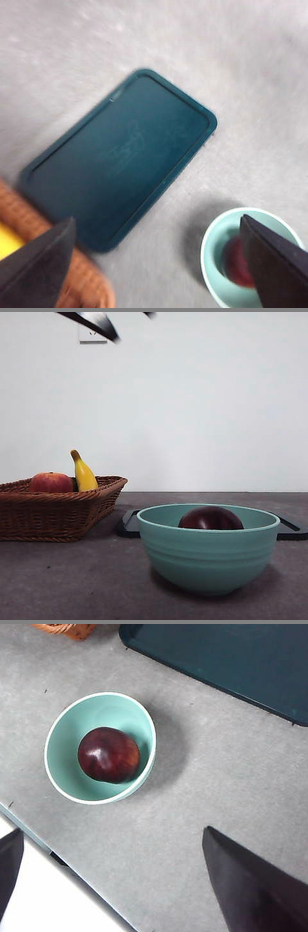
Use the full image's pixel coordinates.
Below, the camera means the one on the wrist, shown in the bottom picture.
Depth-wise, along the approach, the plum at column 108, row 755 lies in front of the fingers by 0.190 m.
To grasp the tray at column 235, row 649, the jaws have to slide right.
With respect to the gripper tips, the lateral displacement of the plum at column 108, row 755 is 0.006 m left.
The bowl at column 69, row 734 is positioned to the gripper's left.
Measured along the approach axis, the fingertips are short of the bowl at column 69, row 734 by 0.240 m.
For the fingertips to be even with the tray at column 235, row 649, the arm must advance 0.276 m.
